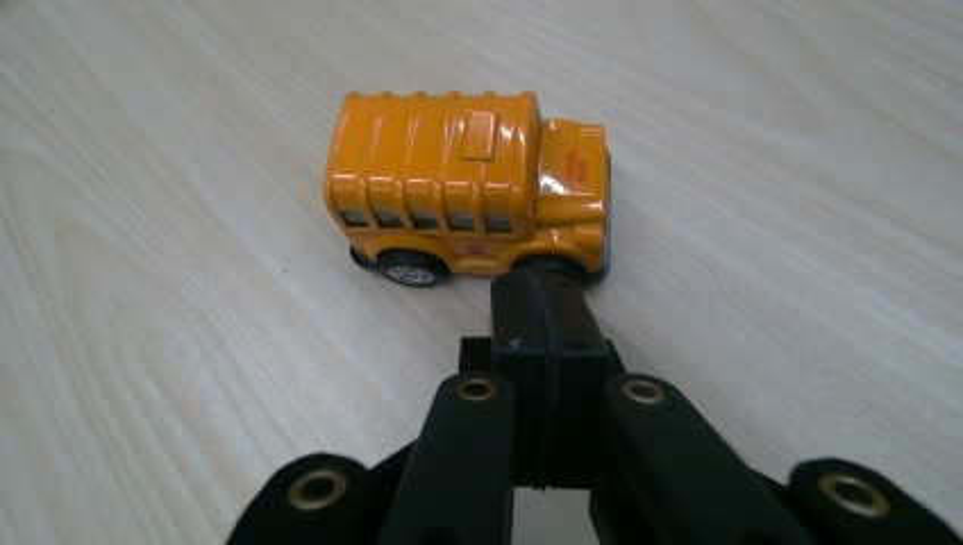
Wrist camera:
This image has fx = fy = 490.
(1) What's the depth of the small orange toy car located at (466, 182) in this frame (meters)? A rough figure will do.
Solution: 0.10
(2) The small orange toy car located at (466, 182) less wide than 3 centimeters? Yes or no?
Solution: no
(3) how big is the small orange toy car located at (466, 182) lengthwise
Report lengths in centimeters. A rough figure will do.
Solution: 6
